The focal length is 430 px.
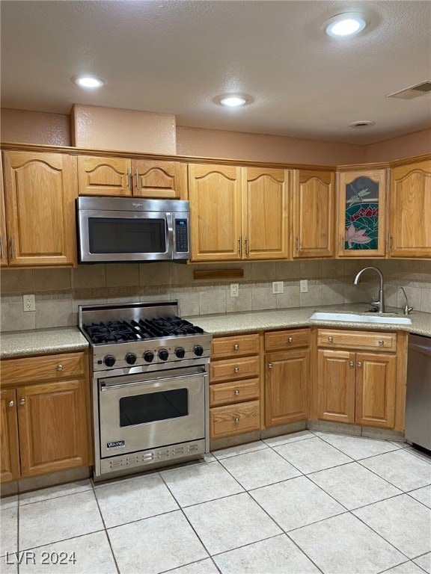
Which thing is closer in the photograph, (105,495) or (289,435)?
(105,495)

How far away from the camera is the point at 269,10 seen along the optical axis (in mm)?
1810

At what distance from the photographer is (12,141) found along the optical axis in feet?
9.50

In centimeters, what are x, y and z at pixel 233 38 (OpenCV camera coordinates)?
(9, -117, 204)

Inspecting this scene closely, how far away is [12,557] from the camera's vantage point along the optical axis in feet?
6.85

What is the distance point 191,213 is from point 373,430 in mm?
2165

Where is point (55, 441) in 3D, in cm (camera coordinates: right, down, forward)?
(-98, 95, 267)

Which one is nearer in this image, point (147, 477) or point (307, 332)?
point (147, 477)

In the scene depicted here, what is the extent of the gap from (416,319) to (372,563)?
192 centimetres

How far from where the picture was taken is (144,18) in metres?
1.85

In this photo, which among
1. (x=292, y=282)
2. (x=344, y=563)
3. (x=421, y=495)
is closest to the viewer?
(x=344, y=563)

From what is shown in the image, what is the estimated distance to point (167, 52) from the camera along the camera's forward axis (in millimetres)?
2174

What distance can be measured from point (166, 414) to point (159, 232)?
124 cm

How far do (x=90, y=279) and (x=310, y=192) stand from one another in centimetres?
191

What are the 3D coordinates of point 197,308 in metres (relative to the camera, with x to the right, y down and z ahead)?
(-0.15, 0.18, 3.62)

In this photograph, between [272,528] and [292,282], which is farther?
[292,282]

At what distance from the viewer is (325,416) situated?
3.40 metres

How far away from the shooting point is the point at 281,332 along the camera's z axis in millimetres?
3277

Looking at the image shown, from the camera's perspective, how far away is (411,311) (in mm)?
3750

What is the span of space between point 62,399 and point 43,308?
775 millimetres

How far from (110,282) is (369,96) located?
2.23 meters

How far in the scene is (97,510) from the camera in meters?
2.46

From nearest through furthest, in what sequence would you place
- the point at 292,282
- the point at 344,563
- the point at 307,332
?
the point at 344,563 → the point at 307,332 → the point at 292,282
